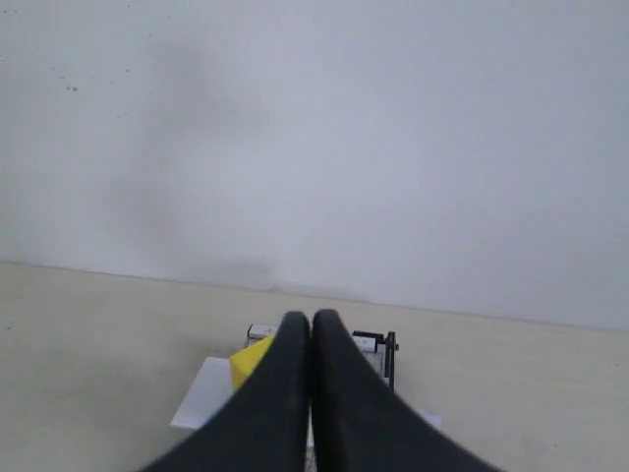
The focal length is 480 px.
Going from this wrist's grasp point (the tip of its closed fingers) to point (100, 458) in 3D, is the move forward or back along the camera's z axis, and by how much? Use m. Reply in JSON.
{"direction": "forward", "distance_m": 0.392}

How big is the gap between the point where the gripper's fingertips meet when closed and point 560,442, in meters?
0.52

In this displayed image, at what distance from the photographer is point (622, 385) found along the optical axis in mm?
591

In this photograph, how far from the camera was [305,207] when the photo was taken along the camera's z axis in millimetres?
703

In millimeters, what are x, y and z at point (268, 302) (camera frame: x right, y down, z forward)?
(-69, 136, 759)

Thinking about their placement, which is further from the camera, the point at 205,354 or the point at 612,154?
the point at 205,354

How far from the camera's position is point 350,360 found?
0.09 meters

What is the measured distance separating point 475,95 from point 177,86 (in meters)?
0.39

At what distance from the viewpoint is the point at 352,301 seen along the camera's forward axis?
757 mm

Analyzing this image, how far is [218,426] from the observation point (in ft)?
0.23

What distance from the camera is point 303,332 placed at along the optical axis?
4.03 inches

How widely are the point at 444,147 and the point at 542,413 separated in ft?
1.09

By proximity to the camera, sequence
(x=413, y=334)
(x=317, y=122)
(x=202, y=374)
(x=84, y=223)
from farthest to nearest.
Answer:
(x=84, y=223), (x=413, y=334), (x=317, y=122), (x=202, y=374)

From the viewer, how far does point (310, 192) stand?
0.69 metres

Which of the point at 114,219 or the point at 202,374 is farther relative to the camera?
the point at 114,219

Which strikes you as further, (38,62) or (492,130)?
(38,62)

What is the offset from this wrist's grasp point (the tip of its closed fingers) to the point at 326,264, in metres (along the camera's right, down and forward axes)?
(0.021, 0.042, 0.618)

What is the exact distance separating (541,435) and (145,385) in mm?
461

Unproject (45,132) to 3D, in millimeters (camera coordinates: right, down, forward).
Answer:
(-404, -126, 739)

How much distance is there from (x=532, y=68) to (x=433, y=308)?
0.36 metres

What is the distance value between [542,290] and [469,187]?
188mm

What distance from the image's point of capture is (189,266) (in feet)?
2.62

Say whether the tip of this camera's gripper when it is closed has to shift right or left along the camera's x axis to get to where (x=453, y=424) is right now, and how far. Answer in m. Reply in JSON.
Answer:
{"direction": "right", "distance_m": 0.157}

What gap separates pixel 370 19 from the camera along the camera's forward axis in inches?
22.49

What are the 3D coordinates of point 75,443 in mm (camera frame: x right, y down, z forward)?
(-258, 248, 529)

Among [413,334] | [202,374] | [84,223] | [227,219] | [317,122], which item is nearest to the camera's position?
[202,374]

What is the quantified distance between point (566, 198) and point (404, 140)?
216 mm
